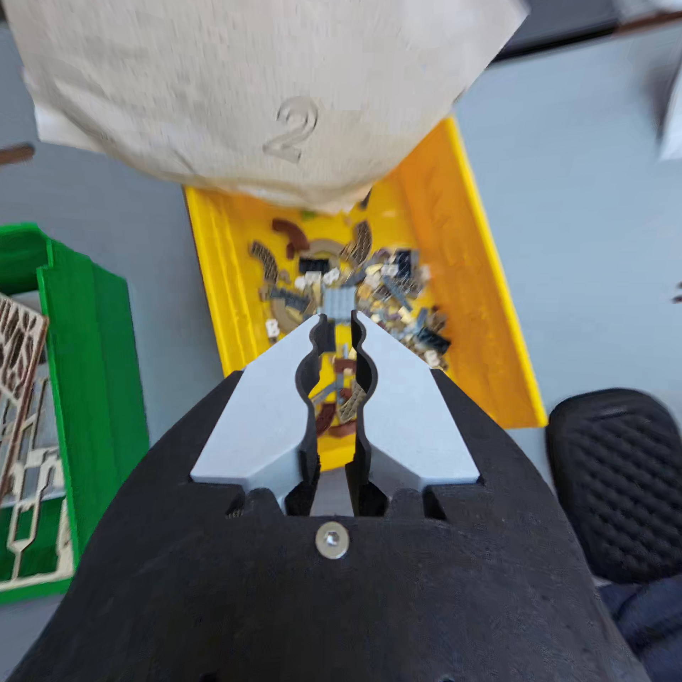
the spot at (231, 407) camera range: 3.2 in
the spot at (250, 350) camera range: 9.8 in
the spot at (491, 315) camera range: 8.9 in
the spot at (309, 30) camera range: 5.5 in
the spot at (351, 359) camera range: 11.7 in
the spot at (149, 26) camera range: 5.0 in
